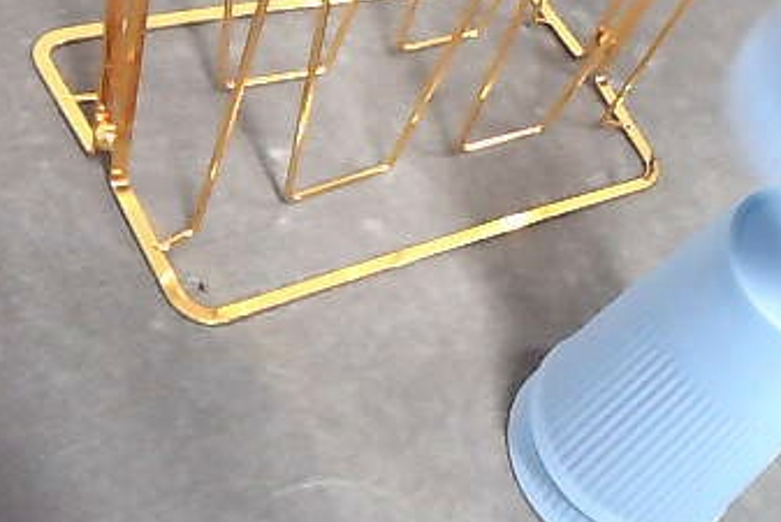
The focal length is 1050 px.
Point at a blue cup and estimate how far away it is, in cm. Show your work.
Pixel: (659, 411)
Edge pixels: (612, 301), (775, 456)
Size in the image = sqrt((775 - 612)^2 + (456 - 301)^2) = 225 px
True size ≈ 6.9 cm
Depth = focal length * true size / size in the image = 1050 * 6.9 / 225 = 32.2 cm
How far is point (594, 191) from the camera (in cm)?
45.9
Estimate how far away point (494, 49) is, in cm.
47.7
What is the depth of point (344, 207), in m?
0.400
